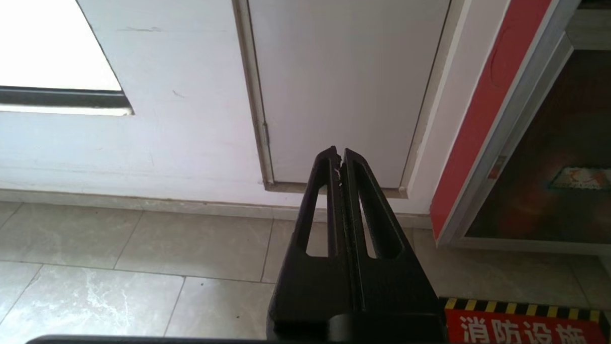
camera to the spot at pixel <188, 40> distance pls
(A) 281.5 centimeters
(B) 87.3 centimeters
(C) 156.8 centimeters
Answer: B
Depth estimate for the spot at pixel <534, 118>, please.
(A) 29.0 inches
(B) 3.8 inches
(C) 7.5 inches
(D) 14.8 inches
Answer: A
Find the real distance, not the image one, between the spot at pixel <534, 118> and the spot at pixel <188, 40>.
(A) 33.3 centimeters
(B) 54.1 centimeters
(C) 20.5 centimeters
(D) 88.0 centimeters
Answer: D
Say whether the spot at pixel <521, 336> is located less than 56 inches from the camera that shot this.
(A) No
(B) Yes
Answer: B
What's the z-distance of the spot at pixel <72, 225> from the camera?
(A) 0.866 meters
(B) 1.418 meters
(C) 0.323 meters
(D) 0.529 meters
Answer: B
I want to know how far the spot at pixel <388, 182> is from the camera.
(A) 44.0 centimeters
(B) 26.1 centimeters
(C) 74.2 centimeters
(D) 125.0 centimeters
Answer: D
